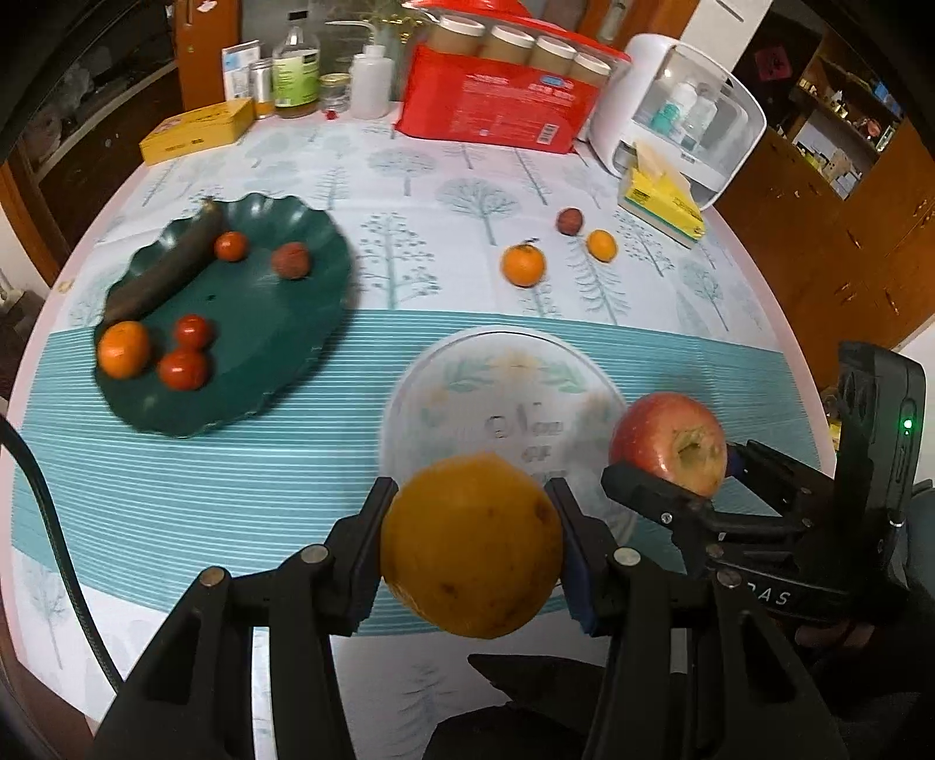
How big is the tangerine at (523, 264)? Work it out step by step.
Actual size ≈ 3.9 cm
Edges: (514, 245), (534, 286)
Size in the image = √((534 − 514)² + (286 − 245)²) = 46 px
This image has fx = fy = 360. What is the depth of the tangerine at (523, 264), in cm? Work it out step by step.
Distance from the camera = focal length × actual size ÷ size in the image = 360 × 3.9 ÷ 46 = 30.5 cm
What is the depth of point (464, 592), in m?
0.076
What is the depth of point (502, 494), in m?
0.089
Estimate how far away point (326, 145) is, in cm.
36.5
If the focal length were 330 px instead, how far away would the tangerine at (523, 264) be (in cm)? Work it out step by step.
Distance from the camera = focal length × actual size ÷ size in the image = 330 × 3.9 ÷ 46 = 28.0 cm
